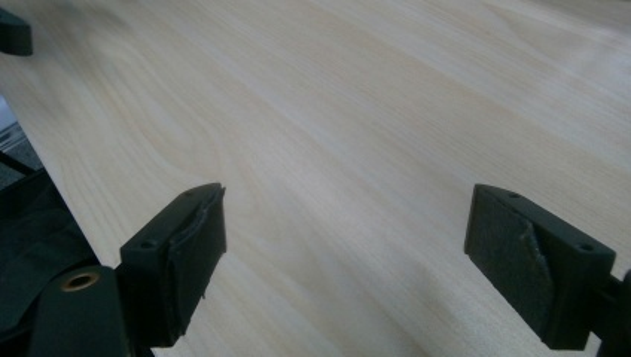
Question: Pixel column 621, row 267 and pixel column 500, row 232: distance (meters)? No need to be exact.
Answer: 0.08 m

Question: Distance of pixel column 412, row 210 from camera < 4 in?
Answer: No

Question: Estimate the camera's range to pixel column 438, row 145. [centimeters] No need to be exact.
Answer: 15 cm

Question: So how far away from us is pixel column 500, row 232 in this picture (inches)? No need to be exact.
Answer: 3 in

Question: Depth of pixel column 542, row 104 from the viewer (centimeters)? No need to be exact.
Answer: 16 cm

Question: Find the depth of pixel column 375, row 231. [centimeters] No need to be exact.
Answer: 14 cm

